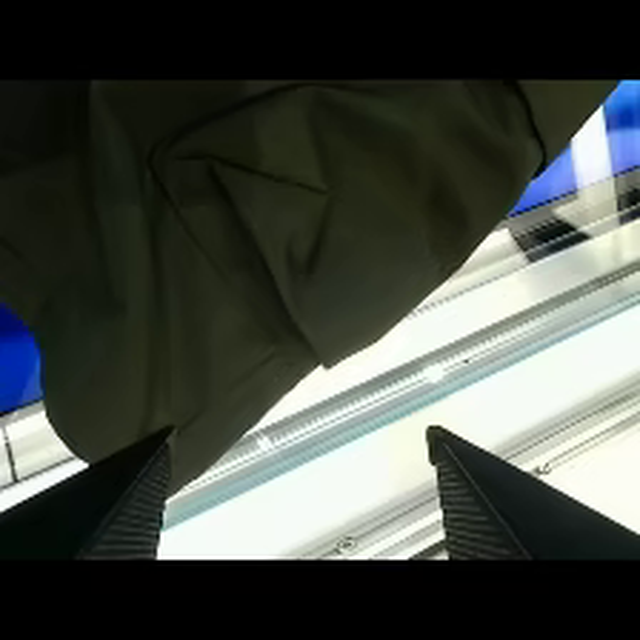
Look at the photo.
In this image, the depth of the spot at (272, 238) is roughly 12.1 inches.
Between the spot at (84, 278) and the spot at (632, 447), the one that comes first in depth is the spot at (84, 278).
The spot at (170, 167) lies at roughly 11.4 inches from the camera.
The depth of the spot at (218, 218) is 11.9 inches.
